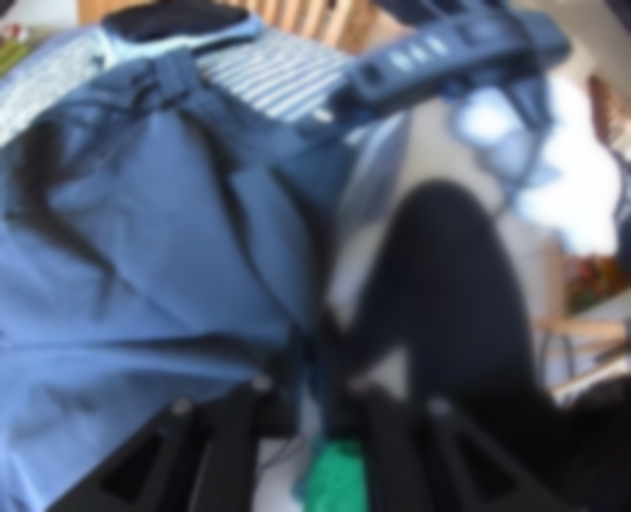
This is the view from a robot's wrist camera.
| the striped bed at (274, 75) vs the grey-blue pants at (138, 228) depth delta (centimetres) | 17.5 |
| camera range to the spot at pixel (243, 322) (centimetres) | 13.8 |
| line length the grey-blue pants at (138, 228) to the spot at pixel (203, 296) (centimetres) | 7.6 |
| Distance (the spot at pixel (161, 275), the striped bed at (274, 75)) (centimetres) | 34.5 |
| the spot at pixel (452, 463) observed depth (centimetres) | 3.9 |
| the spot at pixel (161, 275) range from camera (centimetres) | 13.9 |
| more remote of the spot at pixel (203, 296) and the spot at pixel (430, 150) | spot at pixel (430, 150) |
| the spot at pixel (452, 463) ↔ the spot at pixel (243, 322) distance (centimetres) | 12.2 |
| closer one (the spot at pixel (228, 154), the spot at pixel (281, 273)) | spot at pixel (281, 273) |
